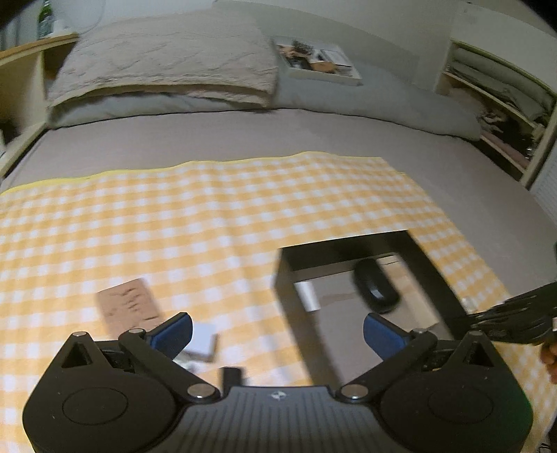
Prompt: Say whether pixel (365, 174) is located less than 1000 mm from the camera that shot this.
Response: yes

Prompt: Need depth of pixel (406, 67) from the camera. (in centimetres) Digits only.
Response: 108.6

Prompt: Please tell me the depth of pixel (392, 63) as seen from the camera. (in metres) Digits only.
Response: 1.054

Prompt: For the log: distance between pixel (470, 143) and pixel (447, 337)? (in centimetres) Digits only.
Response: 144.7

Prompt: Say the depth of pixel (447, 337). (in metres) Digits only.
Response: 0.282

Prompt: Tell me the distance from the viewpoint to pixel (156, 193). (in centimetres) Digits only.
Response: 40.5

